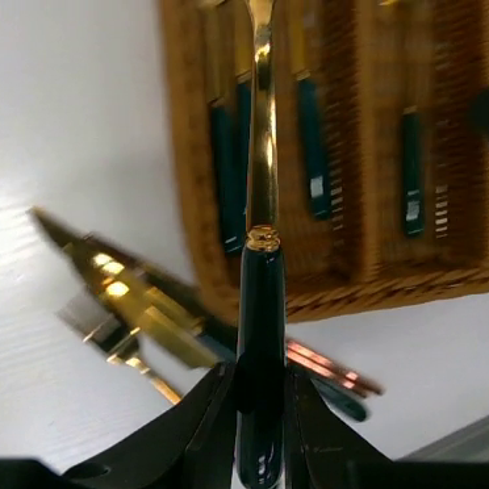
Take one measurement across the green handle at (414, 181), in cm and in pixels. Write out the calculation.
Real span ≈ 8.0 cm
Opposite edges: (414, 112), (414, 235)
Span in the image = 235 - 112 = 123 px
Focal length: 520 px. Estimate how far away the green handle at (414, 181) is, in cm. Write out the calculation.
Distance from the camera = focal length × real span / span in the image = 520 × 8.0 / 123 = 33.8 cm
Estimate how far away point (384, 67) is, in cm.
32.8
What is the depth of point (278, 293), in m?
0.13
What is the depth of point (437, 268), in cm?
32.7
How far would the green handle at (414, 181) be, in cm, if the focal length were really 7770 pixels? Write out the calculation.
Distance from the camera = focal length × real span / span in the image = 7770 × 8.0 / 123 = 505.4 cm
